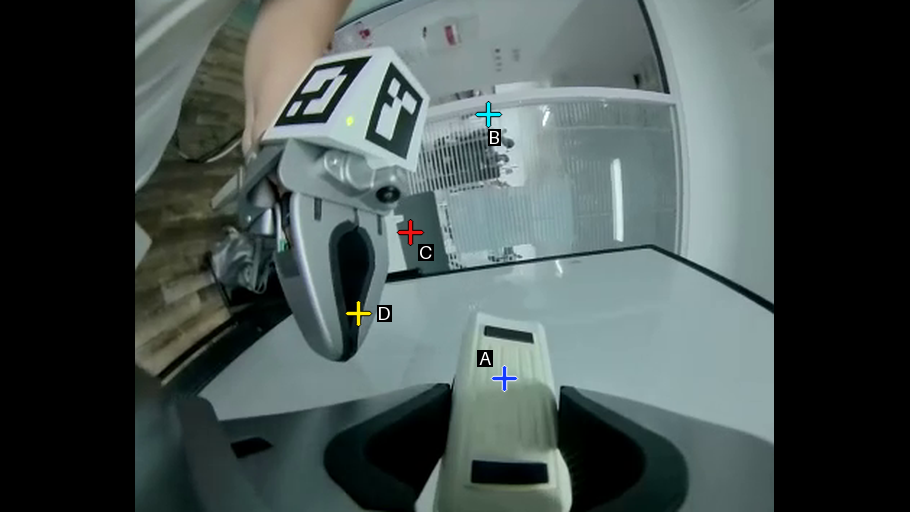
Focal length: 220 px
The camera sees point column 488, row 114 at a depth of 1037 millimetres.
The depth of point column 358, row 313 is 159 millimetres.
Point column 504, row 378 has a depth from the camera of 92 millimetres.
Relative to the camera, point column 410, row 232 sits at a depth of 1272 millimetres.
